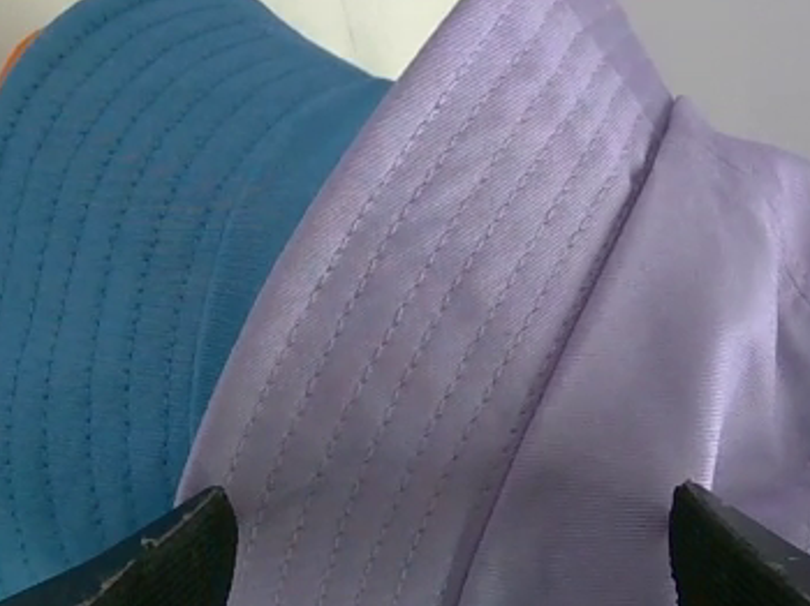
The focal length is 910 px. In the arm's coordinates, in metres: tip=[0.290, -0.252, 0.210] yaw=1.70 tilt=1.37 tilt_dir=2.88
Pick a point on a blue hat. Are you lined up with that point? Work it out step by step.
Blue hat: at (156, 146)
Going straight down, the gripper lands at: (418, 507)
Error right in the image ≈ -0.012 m
Error up in the image ≈ 0.077 m
Image right, in the arm's axes = (cos(yaw), sin(yaw)) = (cos(1.70), sin(1.70)) = (-0.129, 0.992)
Image up, in the arm's axes = (-sin(yaw), cos(yaw)) = (-0.992, -0.129)
Move = error right × image right + error up × image up = -0.012 × (-0.129, 0.992) + 0.077 × (-0.992, -0.129) = (-0.075, -0.022) m
Target = tip + move = (0.290, -0.252) + (-0.075, -0.022) = (0.215, -0.274) m
Distance to move = √((-0.075)² + (-0.022)²) = 0.078 m
Lined up (within 0.02 m)? 0.078 ≥ 0.02, so no
